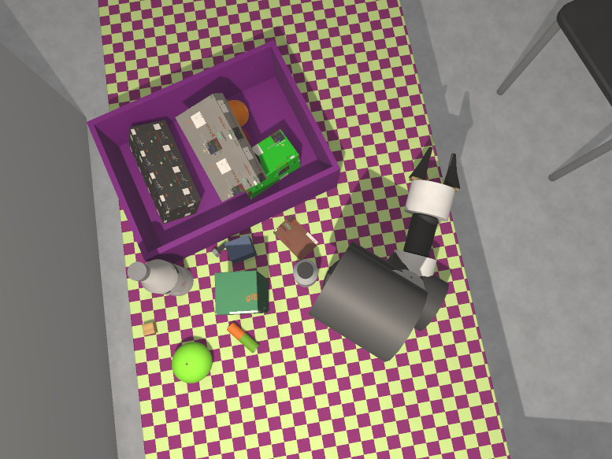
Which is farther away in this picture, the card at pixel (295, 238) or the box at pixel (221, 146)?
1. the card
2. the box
1
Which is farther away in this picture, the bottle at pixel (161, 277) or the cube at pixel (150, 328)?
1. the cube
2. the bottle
1
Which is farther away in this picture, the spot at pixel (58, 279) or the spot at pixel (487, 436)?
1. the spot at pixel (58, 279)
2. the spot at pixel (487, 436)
1
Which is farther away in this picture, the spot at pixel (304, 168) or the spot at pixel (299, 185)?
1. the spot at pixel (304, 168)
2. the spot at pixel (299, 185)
1
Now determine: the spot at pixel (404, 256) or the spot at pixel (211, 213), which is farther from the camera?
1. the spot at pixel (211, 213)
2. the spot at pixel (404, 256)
1
